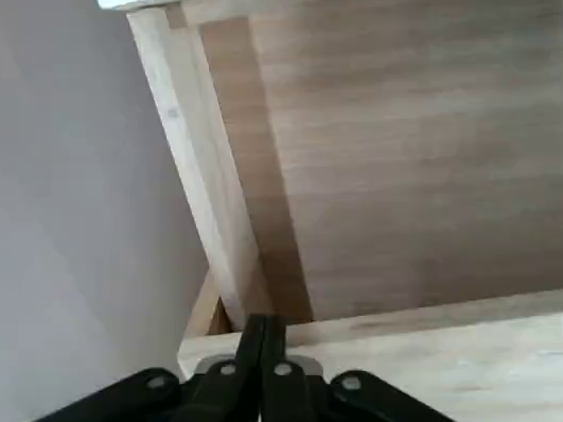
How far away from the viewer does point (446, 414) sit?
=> 6.8 in
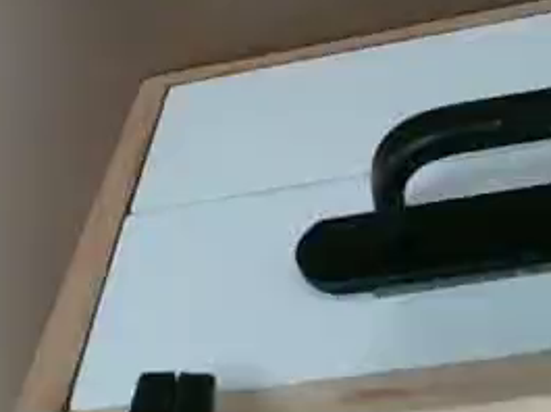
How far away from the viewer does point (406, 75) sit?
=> 11.4 in
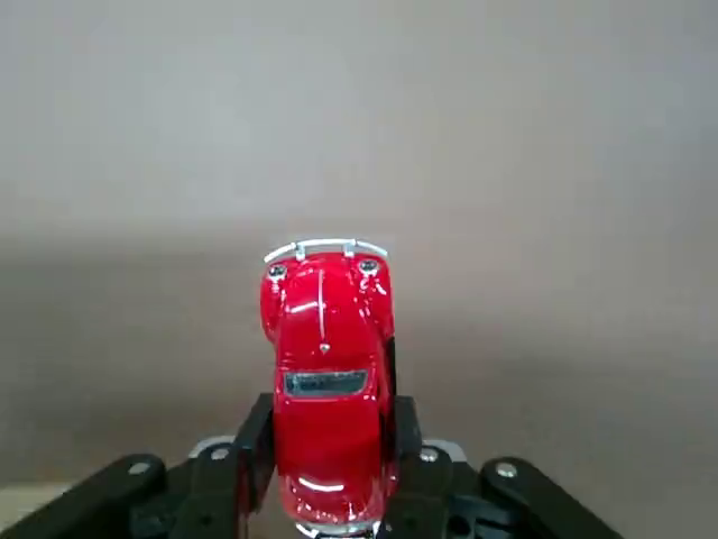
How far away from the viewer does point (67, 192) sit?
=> 15.3 in
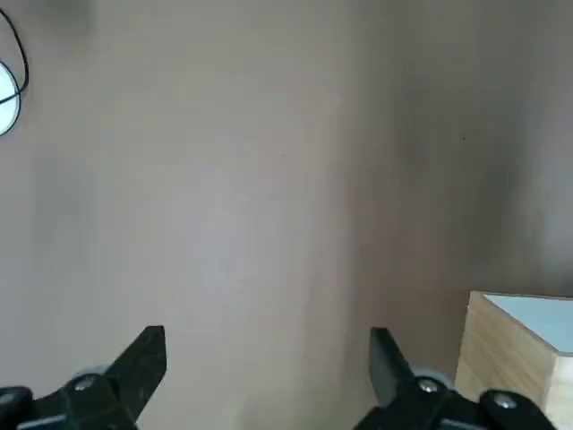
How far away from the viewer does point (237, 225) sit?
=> 24.0 in
